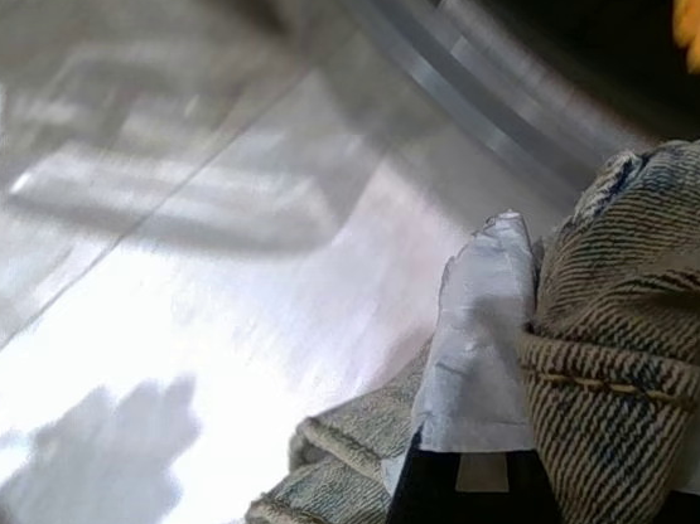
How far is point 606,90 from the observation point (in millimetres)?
408

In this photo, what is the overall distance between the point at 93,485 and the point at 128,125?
37.2 centimetres

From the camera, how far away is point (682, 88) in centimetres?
38.2

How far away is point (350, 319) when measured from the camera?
0.779 meters

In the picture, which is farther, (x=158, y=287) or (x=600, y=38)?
(x=158, y=287)

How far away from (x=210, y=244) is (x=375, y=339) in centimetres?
20.0

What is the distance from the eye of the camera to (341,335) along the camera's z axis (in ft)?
2.545

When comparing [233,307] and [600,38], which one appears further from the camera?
[233,307]

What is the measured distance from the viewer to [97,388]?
829 mm

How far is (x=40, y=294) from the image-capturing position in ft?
2.887

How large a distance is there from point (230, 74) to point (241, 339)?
0.965ft

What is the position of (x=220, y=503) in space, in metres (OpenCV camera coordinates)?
(-0.113, 0.216, 0.757)

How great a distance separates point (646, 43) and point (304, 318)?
0.468 meters

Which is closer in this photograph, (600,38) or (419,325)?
(600,38)

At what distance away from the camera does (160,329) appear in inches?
32.68

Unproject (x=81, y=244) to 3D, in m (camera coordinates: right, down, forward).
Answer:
(-0.267, -0.017, 0.886)

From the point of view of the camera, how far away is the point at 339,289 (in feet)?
2.598

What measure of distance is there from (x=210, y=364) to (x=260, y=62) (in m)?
0.329

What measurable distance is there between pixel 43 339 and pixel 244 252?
0.215m

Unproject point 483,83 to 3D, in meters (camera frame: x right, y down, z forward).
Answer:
(0.078, -0.104, 0.470)

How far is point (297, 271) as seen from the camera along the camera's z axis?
0.810 m
